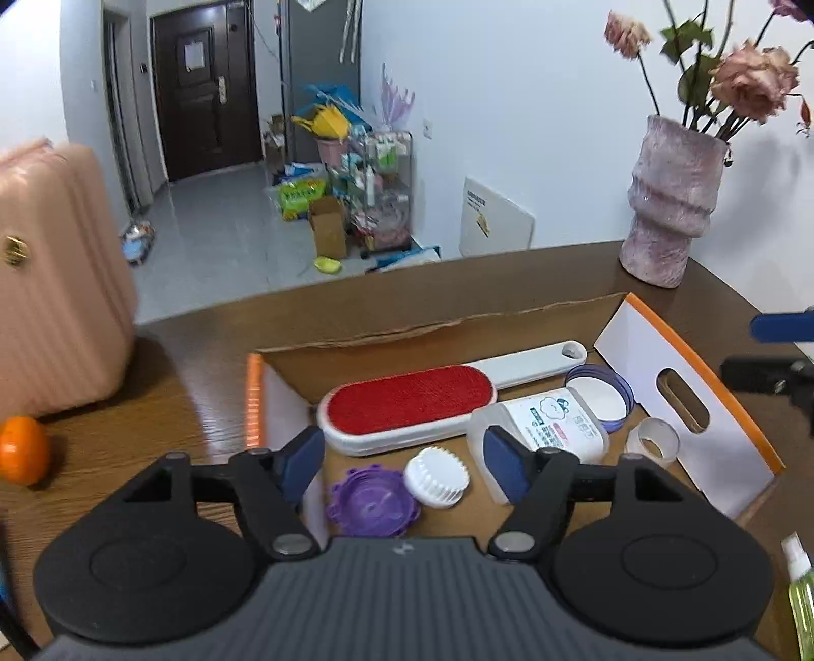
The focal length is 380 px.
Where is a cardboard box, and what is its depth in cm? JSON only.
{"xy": [331, 219], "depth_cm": 183.9}
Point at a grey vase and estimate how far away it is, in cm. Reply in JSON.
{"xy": [679, 168], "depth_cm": 34.5}
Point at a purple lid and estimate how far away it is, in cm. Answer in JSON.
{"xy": [374, 503], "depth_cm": 21.0}
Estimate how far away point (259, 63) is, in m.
3.05
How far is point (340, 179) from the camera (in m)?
2.12
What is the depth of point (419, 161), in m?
1.68
